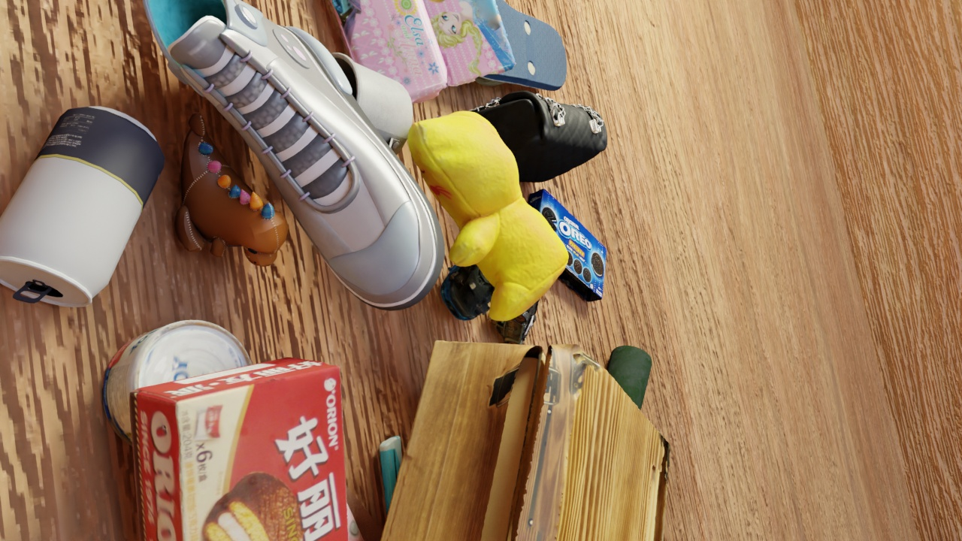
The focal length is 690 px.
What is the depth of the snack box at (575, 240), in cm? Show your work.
Edge pixels: (527, 200), (604, 278)
Actual span: about 14.0 cm
Apparent span = sqrt((604 - 527)^2 + (278 - 200)^2) = 110 px
Depth = focal length * actual span / apparent span = 690 * 14.0 / 110 = 87.8 cm
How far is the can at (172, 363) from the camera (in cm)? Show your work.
Edge pixels: (105, 415), (233, 335)
Actual span: about 10.0 cm
Apparent span = sqrt((233 - 105)^2 + (415 - 335)^2) = 151 px
Depth = focal length * actual span / apparent span = 690 * 10.0 / 151 = 45.7 cm
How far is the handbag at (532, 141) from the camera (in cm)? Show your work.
Edge pixels: (516, 91), (570, 170)
Actual span: about 10.8 cm
Apparent span = sqrt((570 - 516)^2 + (170 - 91)^2) = 96 px
Depth = focal length * actual span / apparent span = 690 * 10.8 / 96 = 77.6 cm
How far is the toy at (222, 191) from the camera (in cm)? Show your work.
Edge pixels: (183, 143), (277, 257)
Actual span: about 10.2 cm
Apparent span = sqrt((277 - 183)^2 + (257 - 143)^2) = 148 px
Depth = focal length * actual span / apparent span = 690 * 10.2 / 148 = 47.6 cm
